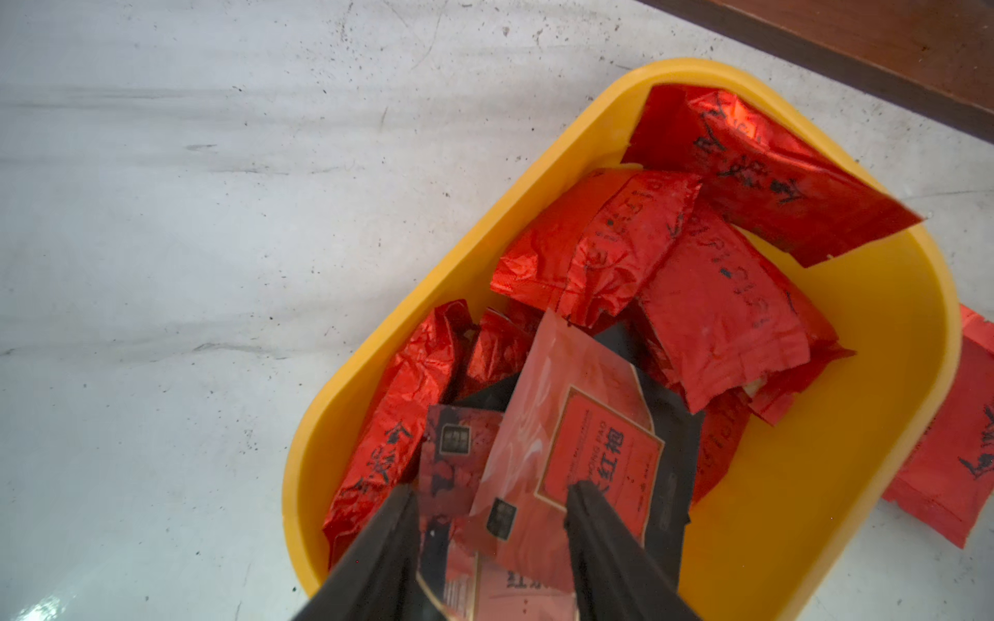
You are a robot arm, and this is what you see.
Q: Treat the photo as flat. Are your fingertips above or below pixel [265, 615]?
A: above
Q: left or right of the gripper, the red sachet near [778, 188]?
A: right
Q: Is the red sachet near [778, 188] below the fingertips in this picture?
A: no
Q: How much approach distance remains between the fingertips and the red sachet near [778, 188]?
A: 8.9 cm
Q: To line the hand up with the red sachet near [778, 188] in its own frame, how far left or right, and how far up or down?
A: 11.9 cm to the right / 6.3 cm up
